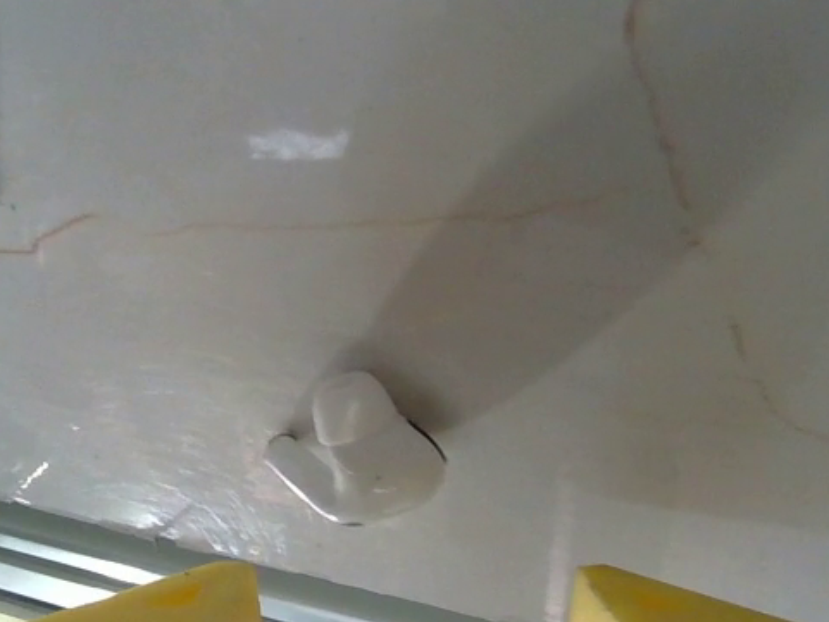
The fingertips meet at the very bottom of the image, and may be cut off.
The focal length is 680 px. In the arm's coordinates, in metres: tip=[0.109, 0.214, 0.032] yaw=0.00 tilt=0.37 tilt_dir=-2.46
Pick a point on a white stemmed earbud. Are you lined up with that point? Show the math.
White stemmed earbud: at (359, 454)
Going straight down, the gripper lands at: (453, 478)
Offset right in the image ≈ -0.012 m
Offset up in the image ≈ 0.011 m
Image right, in the arm's axes = (cos(yaw), sin(yaw)) = (cos(0.00), sin(0.00)) = (1.000, 0.000)
Image up, in the arm's axes = (-sin(yaw), cos(yaw)) = (0.000, 1.000)
Move = offset right × image right + offset up × image up = -0.012 × (1.000, 0.000) + 0.011 × (0.000, 1.000) = (-0.012, 0.011) m
Target = tip + move = (0.109, 0.214) + (-0.012, 0.011) = (0.097, 0.225) m
Length of the move = √((-0.012)² + 0.011²) = 0.016 m
Lined up (within 0.02 m)? 0.016 < 0.02, so yes
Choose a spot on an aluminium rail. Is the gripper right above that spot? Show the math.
Aluminium rail: at (374, 619)
Going straight down, the gripper lands at: (453, 478)
Offset right in the image ≈ -0.015 m
Offset up in the image ≈ -0.054 m
Image right, in the arm's axes = (cos(yaw), sin(yaw)) = (cos(0.00), sin(0.00)) = (1.000, 0.000)
Image up, in the arm's axes = (-sin(yaw), cos(yaw)) = (0.000, 1.000)
Move = offset right × image right + offset up × image up = -0.015 × (1.000, 0.000) + (-0.054) × (0.000, 1.000) = (-0.015, -0.054) m
Target = tip + move = (0.109, 0.214) + (-0.015, -0.054) = (0.094, 0.160) m
Length of the move = √((-0.015)² + (-0.054)²) = 0.056 m
Lined up (within 0.02 m)? 0.056 ≥ 0.02, so no
